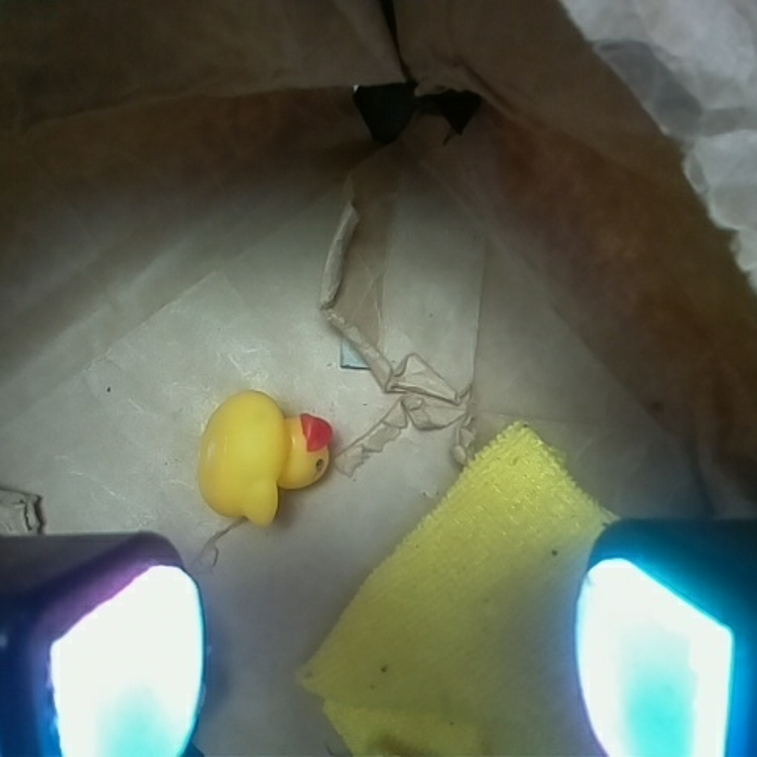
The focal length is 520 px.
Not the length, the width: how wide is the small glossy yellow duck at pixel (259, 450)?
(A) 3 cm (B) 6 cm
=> A
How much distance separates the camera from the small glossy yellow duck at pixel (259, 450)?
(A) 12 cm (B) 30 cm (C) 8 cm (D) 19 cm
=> A
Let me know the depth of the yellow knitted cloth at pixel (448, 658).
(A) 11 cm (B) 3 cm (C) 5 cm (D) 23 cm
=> A
